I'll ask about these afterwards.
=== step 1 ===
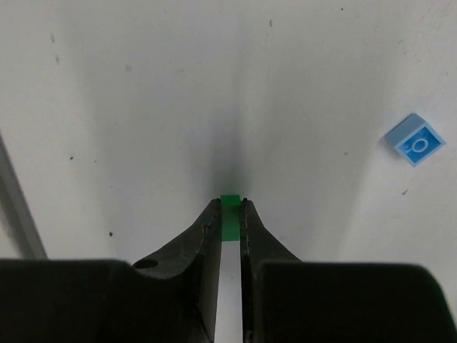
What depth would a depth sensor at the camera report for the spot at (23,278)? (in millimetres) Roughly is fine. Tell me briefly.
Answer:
Maybe 34 mm.
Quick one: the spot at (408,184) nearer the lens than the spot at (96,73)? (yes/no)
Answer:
no
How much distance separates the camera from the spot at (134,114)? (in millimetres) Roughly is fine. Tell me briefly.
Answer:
133 mm, roughly.
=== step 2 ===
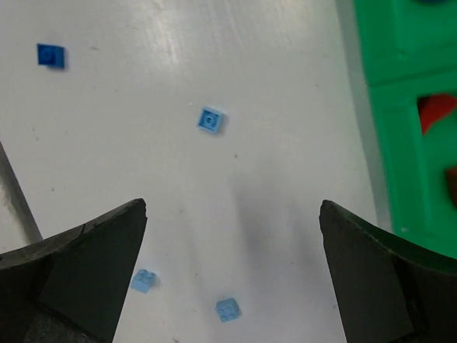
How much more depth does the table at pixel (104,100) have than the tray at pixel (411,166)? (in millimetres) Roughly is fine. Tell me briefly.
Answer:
The table at pixel (104,100) is farther by 58 mm.
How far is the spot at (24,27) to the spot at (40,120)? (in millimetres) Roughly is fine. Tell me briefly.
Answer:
Around 71 mm.
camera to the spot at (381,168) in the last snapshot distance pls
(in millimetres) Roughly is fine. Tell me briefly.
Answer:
Depth: 236 mm.
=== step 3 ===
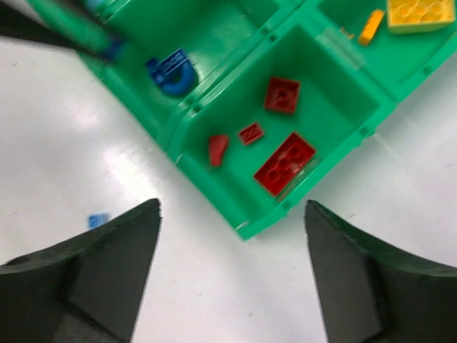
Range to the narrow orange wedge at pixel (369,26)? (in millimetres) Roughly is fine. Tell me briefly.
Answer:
It's roughly 309 mm from the lens.
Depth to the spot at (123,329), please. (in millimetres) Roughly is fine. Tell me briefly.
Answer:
Looks like 108 mm.
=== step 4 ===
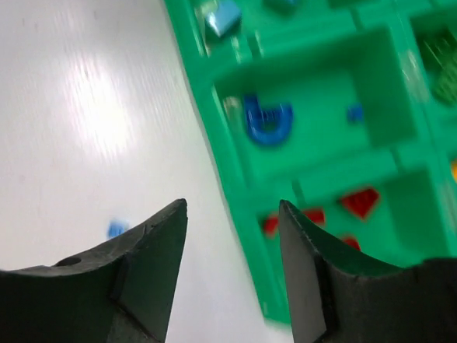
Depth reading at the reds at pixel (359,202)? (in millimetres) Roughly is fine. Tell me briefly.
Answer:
That's 300 mm.
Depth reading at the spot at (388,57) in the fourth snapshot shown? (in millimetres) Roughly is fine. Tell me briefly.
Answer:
Approximately 251 mm.
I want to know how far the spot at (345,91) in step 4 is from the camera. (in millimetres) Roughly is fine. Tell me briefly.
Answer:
The spot at (345,91) in step 4 sits about 315 mm away.
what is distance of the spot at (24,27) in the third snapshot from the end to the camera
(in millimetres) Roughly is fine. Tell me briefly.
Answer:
242 mm or so.
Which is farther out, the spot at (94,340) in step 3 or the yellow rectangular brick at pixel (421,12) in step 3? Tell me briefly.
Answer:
The yellow rectangular brick at pixel (421,12) in step 3 is further away.
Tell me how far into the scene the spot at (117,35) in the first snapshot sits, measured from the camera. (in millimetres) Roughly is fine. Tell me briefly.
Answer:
116 mm from the camera.
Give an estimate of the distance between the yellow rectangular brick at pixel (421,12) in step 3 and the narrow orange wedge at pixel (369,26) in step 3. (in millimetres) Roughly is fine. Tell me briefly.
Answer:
Estimated: 52 mm.
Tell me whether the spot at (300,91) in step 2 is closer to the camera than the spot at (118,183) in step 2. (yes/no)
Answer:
yes
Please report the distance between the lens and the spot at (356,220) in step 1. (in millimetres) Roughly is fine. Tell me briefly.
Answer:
That's 164 mm.
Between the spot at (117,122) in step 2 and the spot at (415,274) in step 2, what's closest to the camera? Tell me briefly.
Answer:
That would be the spot at (415,274) in step 2.
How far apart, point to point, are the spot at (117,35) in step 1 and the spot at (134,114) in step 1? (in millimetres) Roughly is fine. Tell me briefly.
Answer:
My estimate is 32 mm.
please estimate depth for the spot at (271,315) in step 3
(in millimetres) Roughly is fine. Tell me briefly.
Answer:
Its depth is about 328 mm.
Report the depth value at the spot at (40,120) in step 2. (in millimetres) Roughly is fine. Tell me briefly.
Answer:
The camera is 260 mm from the spot at (40,120) in step 2.
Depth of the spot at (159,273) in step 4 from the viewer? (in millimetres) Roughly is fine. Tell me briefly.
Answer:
About 102 mm from the camera.
